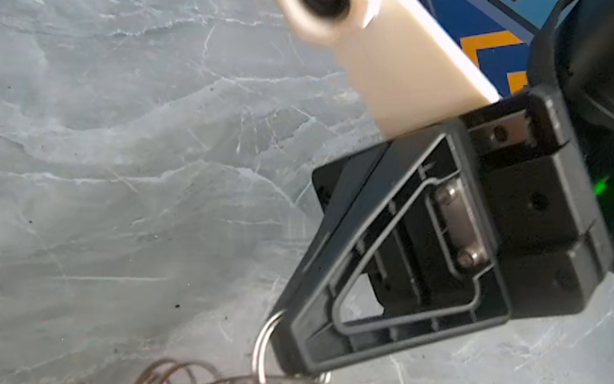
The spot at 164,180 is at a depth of 40.6 centimeters.
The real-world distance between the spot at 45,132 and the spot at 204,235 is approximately 12.7 centimeters.
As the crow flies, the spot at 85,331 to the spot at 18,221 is 7.9 centimeters.
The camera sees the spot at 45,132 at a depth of 39.9 centimeters.
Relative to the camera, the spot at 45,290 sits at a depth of 33.2 centimeters.
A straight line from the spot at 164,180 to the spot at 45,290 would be 10.5 centimeters long.
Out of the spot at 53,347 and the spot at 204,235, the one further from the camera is the spot at 204,235.
